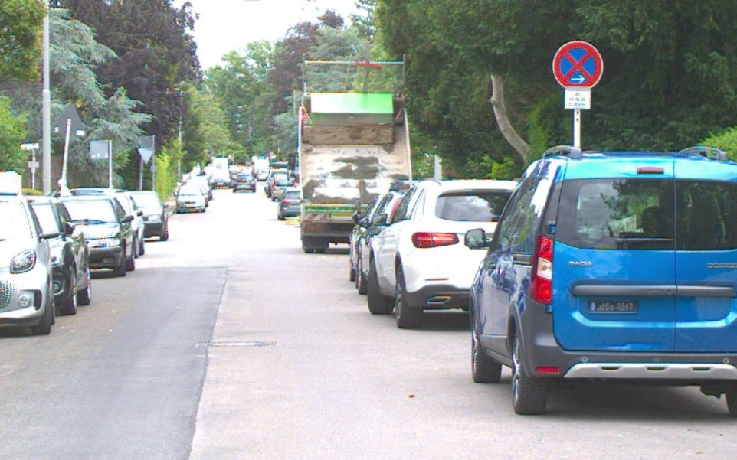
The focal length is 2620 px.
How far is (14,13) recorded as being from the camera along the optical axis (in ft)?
116

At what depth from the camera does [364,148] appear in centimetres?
5994

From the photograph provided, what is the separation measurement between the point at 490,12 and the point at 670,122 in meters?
3.42

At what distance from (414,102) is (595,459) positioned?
44942 millimetres

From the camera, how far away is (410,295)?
30.8 m

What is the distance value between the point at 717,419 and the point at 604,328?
134cm

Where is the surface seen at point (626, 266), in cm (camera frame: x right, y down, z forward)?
(169, 24, 1730)

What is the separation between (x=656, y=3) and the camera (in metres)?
40.9

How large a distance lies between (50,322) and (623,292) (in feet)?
38.9

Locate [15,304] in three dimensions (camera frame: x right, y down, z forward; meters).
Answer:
(-3.75, 0.79, 27.85)

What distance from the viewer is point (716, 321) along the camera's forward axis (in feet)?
56.9

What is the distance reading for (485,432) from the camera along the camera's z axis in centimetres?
1670

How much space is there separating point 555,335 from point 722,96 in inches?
1009

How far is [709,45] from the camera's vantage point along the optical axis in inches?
1674

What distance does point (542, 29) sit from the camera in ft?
139

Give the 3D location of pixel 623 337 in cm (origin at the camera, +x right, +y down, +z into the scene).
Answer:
(168, 70, 1732)

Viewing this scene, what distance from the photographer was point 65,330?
28.0 meters

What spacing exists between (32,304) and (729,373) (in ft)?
39.7
